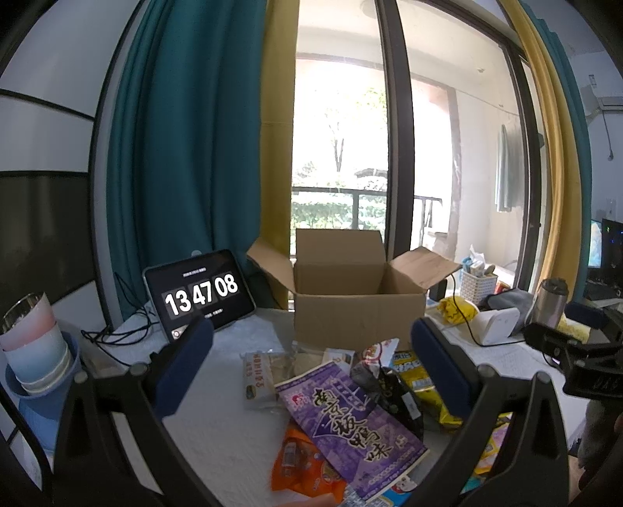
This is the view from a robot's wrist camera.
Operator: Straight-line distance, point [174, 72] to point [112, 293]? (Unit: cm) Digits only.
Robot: 57.6
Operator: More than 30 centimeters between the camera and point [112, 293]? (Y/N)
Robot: Y
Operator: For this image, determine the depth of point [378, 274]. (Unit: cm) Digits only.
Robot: 66.3
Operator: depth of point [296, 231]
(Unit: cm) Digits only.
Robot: 69.9
